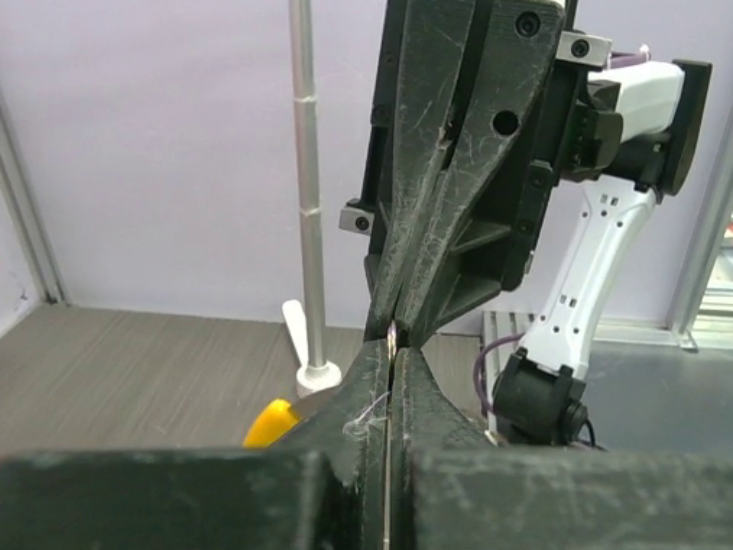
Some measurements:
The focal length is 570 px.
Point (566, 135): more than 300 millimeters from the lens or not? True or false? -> False.
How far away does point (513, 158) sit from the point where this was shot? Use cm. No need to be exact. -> The camera is 19 centimeters from point (513, 158).
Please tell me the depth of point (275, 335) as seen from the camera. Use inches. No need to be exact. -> I'd estimate 33 inches.
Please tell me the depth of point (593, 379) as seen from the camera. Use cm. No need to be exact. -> It's about 74 centimeters away.
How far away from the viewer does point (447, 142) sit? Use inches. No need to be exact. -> 7 inches.
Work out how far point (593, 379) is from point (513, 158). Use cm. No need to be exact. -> The distance is about 63 centimeters.
